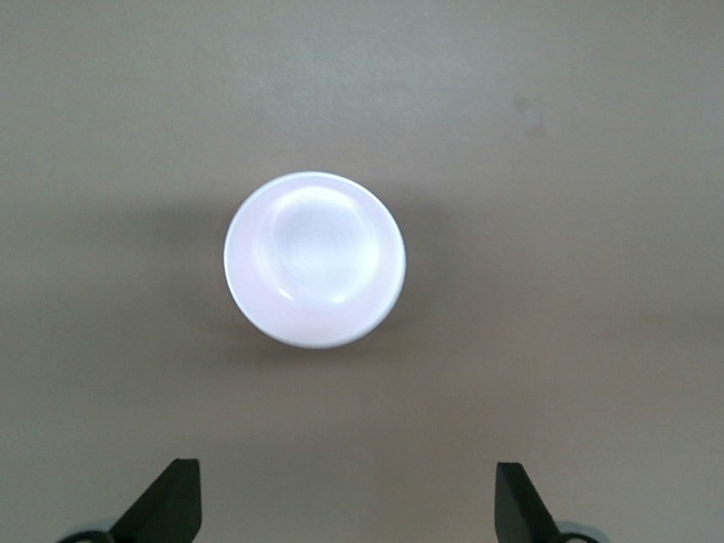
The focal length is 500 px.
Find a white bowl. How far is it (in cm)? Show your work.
Position in the image: (316, 256)
Edge pixels: (224, 259), (405, 259)
Apparent size = 405 - 224 = 181 px
Physical size: about 12.6 cm
Distance = focal length * physical size / apparent size = 500 * 12.6 / 181 = 34.8 cm
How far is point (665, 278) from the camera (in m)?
0.420
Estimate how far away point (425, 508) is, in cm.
46.2
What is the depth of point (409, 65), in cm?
35.4
